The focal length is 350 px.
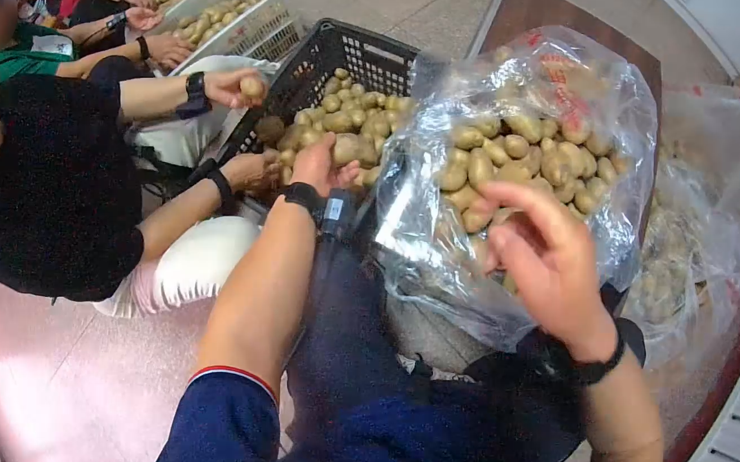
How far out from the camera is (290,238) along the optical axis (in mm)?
400

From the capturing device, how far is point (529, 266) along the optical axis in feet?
0.744

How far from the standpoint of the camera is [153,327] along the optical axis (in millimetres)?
917

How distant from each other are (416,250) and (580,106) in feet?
1.368

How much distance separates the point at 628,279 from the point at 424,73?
55.1 cm

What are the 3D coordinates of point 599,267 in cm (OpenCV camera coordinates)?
(39.7, 5.7, 50.1)

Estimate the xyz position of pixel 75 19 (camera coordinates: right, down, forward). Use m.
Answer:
(-1.169, -0.902, 0.824)

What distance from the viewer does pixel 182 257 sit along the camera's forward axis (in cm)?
48.7

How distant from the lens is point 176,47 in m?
0.753

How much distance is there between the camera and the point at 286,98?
80.5cm

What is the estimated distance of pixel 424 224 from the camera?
0.576 meters

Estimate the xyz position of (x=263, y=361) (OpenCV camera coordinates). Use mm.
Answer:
(-103, 129, 313)

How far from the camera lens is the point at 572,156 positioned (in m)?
0.564

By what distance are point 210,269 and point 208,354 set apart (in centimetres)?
20.0

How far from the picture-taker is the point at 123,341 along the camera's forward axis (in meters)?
0.911
